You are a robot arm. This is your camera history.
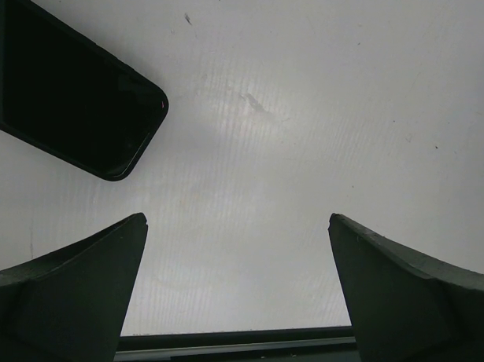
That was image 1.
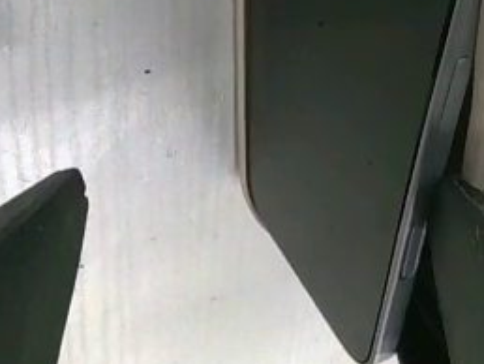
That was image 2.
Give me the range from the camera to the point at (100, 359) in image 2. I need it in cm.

approx. 24.6cm

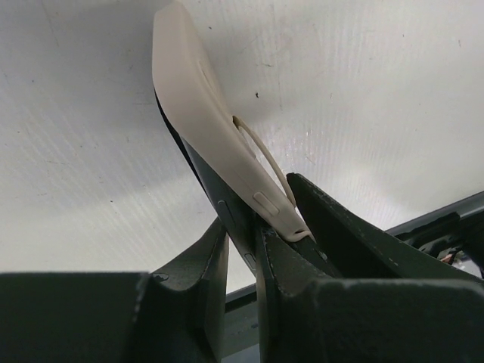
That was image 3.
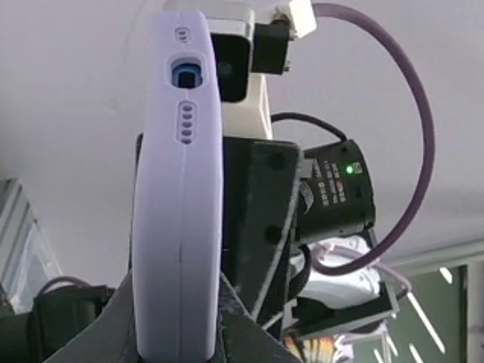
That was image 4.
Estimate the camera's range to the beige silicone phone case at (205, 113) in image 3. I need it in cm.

approx. 8.9cm

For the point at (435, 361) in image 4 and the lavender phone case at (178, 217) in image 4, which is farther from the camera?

the point at (435, 361) in image 4

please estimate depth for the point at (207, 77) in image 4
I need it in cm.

approx. 10.0cm

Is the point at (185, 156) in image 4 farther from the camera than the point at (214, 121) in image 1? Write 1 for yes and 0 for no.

0

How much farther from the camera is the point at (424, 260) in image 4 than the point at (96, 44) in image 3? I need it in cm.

86.9cm

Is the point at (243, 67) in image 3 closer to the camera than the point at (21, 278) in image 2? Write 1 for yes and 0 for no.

0

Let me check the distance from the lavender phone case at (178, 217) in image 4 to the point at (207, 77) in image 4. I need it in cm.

approx. 2.7cm

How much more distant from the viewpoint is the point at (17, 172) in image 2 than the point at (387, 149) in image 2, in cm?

approx. 3.7cm

